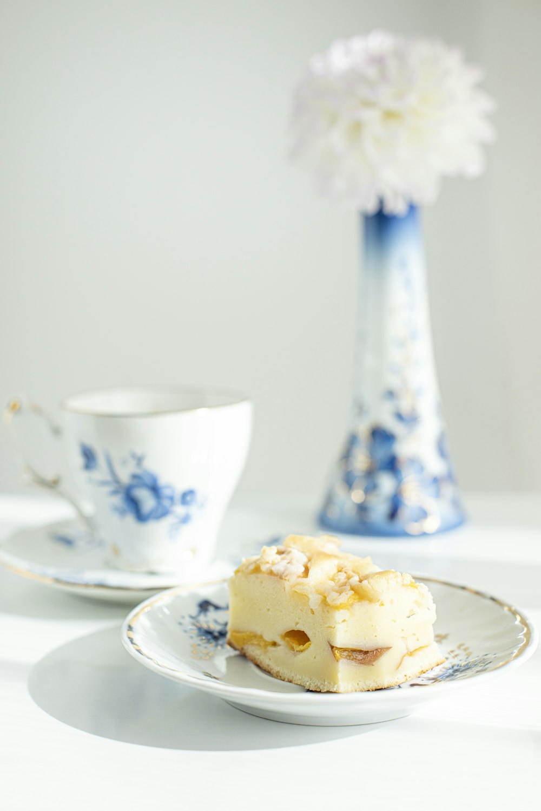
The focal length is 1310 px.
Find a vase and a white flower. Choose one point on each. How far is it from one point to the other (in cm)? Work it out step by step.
Vase: at (393, 400), depth ≈ 77.8 cm
White flower: at (389, 120), depth ≈ 75.0 cm
Gap across the image ≈ 16.1 cm
Depth gap = 77.8 - 75.0 = 2.8 cm
Straight-line distance = sqrt(gap across the image^2 + depth gap^2) = sqrt(16.1^2 + 2.8^2) = 16.3 cm
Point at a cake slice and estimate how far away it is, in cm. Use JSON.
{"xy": [330, 618], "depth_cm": 49.8}
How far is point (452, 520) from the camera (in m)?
0.789
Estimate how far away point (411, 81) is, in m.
0.740
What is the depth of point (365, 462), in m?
0.779
